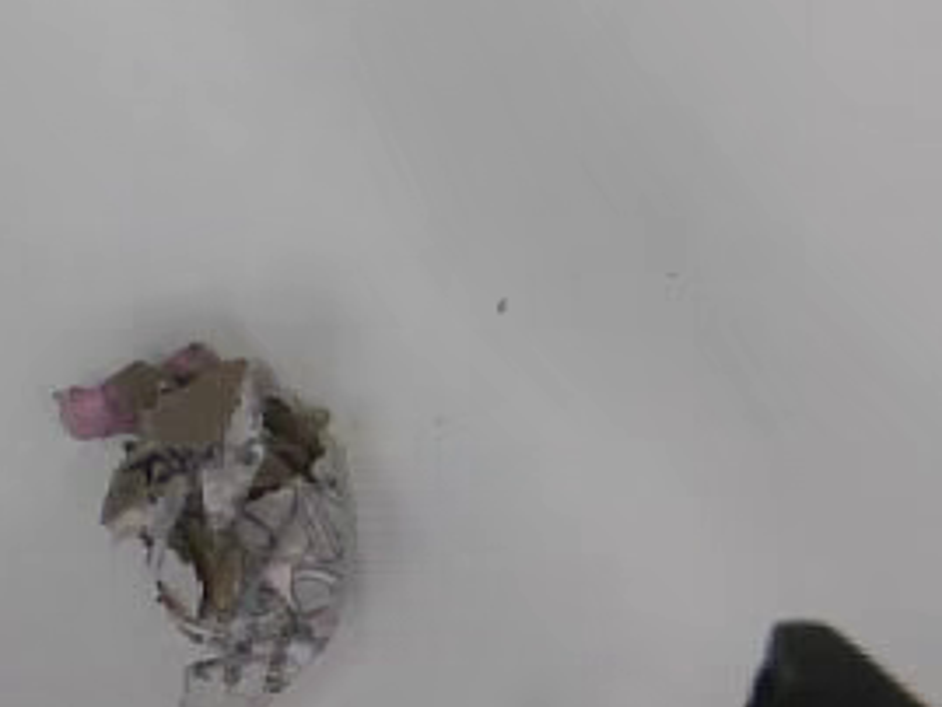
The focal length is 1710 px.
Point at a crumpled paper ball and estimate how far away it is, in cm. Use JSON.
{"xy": [229, 526], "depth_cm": 26.7}
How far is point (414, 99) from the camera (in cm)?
27.3
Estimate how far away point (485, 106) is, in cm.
27.3
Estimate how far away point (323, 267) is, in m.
0.277
